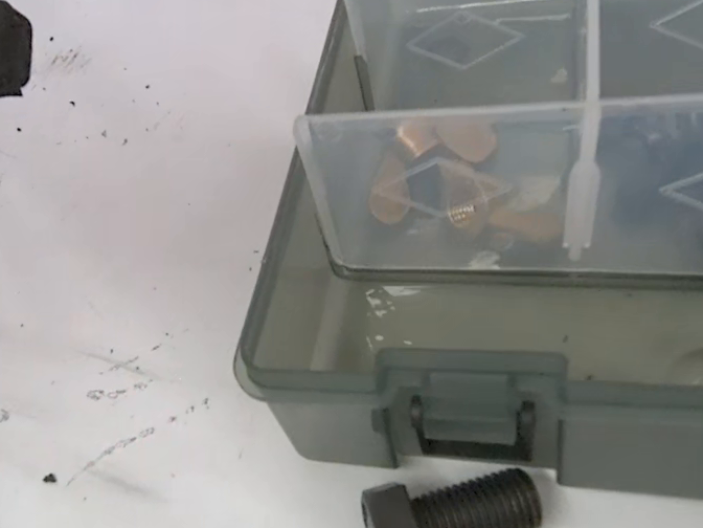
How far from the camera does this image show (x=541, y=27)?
22.8 cm

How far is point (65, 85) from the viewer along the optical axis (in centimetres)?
33.3

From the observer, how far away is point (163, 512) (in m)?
0.19

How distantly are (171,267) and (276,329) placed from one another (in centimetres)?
9.1

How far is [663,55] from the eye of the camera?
8.98 inches

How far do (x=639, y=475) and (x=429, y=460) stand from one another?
52mm

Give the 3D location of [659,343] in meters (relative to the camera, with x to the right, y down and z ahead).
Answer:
(0.083, 0.021, 0.196)

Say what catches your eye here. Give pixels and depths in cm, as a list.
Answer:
- black bolt (453, 527): 15.9 cm
- dividers (589, 50): 18.3 cm
- latch (474, 409): 14.9 cm

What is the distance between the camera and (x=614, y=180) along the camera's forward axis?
0.599 feet

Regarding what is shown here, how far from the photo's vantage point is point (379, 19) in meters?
0.24

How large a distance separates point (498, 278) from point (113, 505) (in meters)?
0.13

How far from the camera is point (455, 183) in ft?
0.63

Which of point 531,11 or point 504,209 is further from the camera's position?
point 531,11

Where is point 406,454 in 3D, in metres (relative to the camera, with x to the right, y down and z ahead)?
(0.014, 0.046, 0.176)

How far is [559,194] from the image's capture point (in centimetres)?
18.9

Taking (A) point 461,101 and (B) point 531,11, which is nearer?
(B) point 531,11

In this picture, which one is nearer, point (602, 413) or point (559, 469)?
point (602, 413)

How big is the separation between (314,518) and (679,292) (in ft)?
0.39
